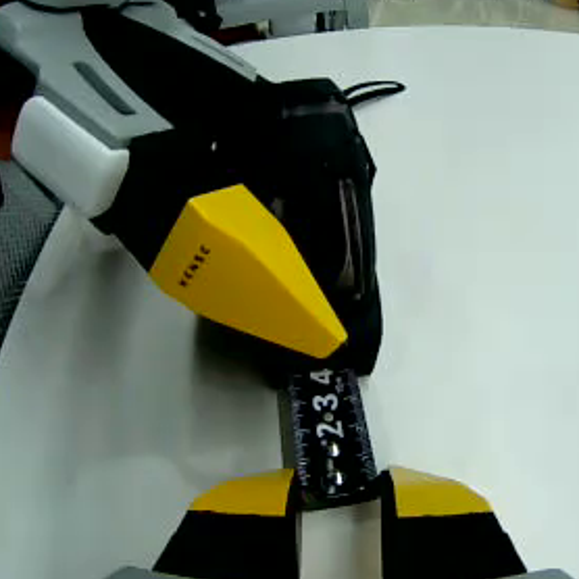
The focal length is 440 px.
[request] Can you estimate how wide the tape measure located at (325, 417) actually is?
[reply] Roughly 22 mm.
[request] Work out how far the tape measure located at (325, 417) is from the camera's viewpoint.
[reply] Roughly 121 mm.
